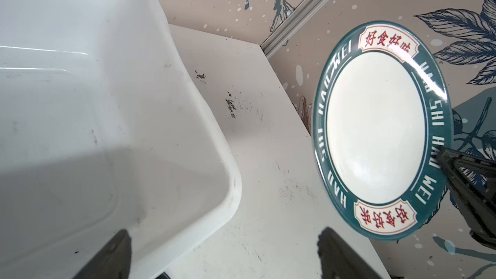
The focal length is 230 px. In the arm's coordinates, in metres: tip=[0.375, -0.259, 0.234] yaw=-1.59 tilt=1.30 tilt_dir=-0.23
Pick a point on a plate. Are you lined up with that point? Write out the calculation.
Plate: at (381, 122)
Where the gripper would land if lowered vertically: (147, 273)
Error right in the image ~ 0.175 m
Error up in the image ~ 0.121 m
Image right, in the arm's axes = (cos(yaw), sin(yaw)) = (cos(-1.59), sin(-1.59)) = (-0.019, -1.000)
Image up, in the arm's axes = (-sin(yaw), cos(yaw)) = (1.000, -0.019)
Move = error right * image right + error up * image up = 0.175 * (-0.019, -1.000) + 0.121 * (1.000, -0.019) = (0.118, -0.177) m
Target = tip + move = (0.375, -0.259) + (0.118, -0.177) = (0.493, -0.436) m
Length of the move = sqrt(0.118**2 + (-0.177)**2) = 0.213 m
Lined up (within 0.02 m)? 0.213 >= 0.02, so no
